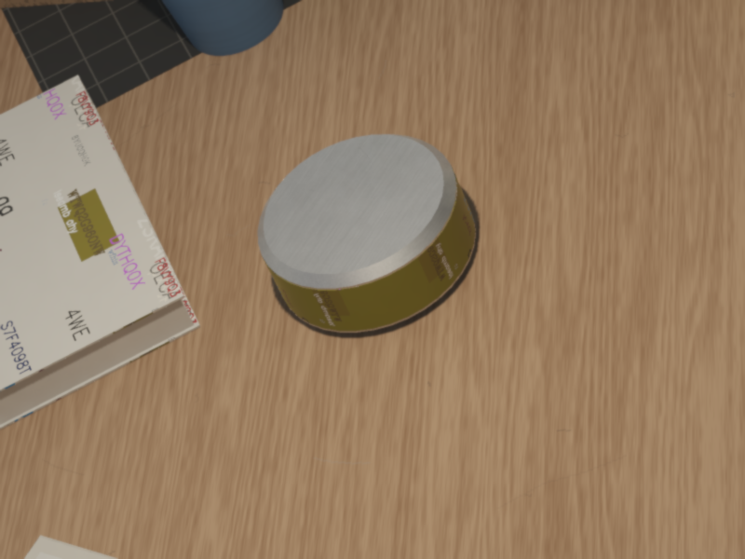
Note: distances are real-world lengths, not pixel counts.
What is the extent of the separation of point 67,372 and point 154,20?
22.5 cm

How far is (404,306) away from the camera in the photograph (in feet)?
3.727

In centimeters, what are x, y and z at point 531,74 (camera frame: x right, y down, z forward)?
(6.8, -8.8, 122.3)

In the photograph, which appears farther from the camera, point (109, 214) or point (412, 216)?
point (109, 214)

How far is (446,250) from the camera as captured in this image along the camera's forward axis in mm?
1136

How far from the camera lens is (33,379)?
117.0 cm

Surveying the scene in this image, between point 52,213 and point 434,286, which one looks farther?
point 52,213

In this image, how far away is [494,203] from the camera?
46.29 inches

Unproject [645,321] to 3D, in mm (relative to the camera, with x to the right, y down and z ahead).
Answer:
(106, 16, 1104)

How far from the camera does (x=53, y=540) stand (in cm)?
110.7

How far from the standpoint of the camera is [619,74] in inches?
47.43

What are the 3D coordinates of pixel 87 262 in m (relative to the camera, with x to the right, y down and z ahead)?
(-0.120, -0.007, 1.202)

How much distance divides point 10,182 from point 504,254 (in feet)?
0.779

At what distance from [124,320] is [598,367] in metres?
0.204

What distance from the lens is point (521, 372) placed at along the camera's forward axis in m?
1.107

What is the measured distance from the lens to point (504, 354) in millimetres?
1116

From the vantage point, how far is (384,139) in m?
1.171

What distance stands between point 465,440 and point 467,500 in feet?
0.099

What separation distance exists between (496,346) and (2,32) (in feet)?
1.191

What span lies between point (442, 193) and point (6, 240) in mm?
207
